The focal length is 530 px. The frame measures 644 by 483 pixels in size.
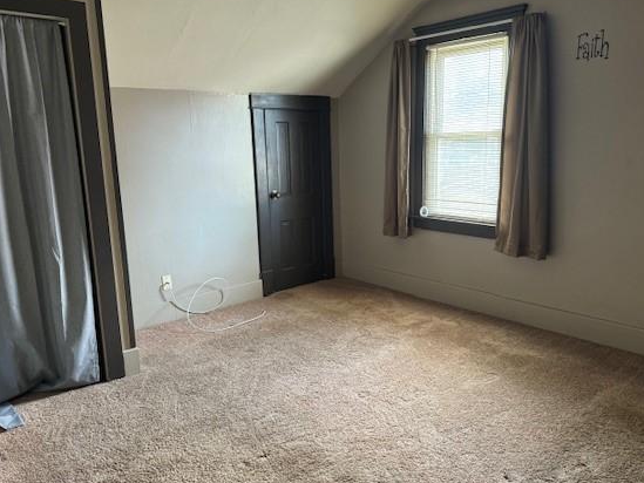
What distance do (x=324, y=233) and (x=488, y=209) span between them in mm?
1607

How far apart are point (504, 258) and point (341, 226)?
1712 millimetres

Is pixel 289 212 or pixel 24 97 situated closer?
pixel 24 97

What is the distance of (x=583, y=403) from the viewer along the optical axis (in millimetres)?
2539

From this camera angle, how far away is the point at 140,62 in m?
3.34

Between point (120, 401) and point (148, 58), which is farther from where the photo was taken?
point (148, 58)

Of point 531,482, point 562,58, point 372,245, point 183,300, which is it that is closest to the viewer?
point 531,482

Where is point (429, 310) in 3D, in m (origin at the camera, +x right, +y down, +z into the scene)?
(0.82, 0.52, 3.97)

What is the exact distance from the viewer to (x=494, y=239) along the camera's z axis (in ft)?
12.1

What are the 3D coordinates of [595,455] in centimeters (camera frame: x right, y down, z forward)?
(113, 89, 214)

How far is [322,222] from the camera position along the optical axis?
4796 mm

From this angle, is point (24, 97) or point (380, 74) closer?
point (24, 97)

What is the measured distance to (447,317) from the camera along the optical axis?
3812mm

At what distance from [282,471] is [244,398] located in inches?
26.4

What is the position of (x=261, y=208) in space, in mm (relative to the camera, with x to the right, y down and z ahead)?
(-498, -274, 4326)

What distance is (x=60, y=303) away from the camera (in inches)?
108

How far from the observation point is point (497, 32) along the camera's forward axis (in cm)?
346

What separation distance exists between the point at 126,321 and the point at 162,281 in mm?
821

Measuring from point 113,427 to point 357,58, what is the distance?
316cm

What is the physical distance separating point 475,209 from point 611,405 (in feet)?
5.54

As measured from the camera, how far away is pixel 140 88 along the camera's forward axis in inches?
140

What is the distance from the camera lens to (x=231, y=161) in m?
4.10

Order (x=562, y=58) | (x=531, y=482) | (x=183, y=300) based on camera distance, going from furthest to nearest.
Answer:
(x=183, y=300)
(x=562, y=58)
(x=531, y=482)
